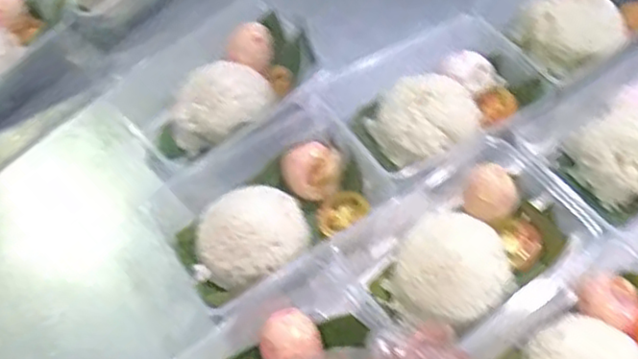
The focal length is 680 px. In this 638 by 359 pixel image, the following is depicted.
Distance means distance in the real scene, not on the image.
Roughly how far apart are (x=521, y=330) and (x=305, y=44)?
0.30 meters

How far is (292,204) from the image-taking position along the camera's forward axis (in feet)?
1.75

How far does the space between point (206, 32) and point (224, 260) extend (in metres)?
0.23

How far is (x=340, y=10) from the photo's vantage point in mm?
712

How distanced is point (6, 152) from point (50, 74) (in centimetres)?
8.7

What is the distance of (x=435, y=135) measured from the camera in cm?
54.1

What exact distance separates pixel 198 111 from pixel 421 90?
184 millimetres

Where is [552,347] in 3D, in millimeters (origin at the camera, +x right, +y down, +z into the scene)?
(158, 113, 457)

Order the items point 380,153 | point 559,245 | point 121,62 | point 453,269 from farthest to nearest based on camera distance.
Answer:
point 121,62 > point 380,153 > point 559,245 > point 453,269

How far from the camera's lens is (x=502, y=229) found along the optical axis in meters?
0.54

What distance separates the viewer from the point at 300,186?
1.764 feet

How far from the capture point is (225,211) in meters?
0.51

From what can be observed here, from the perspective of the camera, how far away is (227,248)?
508 millimetres

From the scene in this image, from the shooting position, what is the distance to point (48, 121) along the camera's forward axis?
62.0 cm

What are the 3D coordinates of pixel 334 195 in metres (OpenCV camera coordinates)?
(0.013, 0.013, 0.550)

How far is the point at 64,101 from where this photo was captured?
2.064 feet

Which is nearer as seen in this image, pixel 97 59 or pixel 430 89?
pixel 430 89

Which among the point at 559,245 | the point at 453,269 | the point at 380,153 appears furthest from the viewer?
the point at 380,153

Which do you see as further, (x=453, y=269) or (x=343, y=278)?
(x=343, y=278)

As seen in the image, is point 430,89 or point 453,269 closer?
point 453,269

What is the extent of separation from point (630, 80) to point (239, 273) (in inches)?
14.31

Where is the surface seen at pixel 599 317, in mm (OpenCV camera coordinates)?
(195, 96, 472)

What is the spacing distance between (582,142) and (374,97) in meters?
0.18
